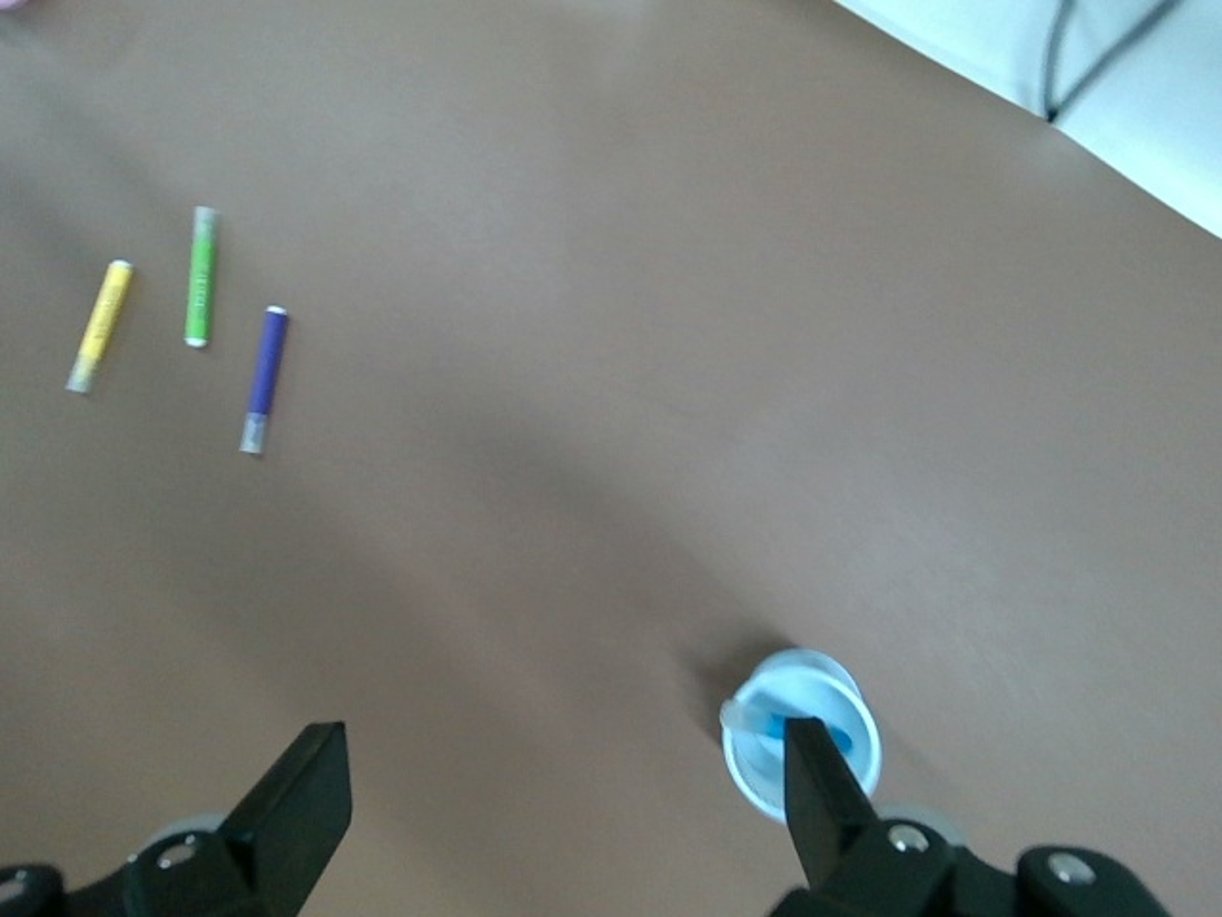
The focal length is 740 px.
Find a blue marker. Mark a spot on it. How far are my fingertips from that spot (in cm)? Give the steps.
Where the fingertips would meet: at (566, 730), depth: about 16.4 cm
Blue marker: at (277, 319), depth: about 65.5 cm
Forward = object depth - fingertip depth = 65.5 - 16.4 = 49.1 cm
Right of the fingertips: about -29.0 cm
Down from the fingertips: about -18.6 cm
Total distance = sqrt(forward^2 + right^2 + down^2) = sqrt(49.1^2 + (-29.0)^2 + (-18.6)^2) = 60.0 cm
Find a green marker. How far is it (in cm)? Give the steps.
Position in the image: (205, 218)
Edge pixels: (196, 347), (207, 208)
Apparent size = sqrt((207 - 196)^2 + (347 - 208)^2) = 139 px
Physical size: about 13.5 cm
Depth = focal length * physical size / apparent size = 740 * 13.5 / 139 = 71.9 cm
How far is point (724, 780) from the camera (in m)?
0.534
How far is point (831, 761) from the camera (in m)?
0.128
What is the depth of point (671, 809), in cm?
54.1
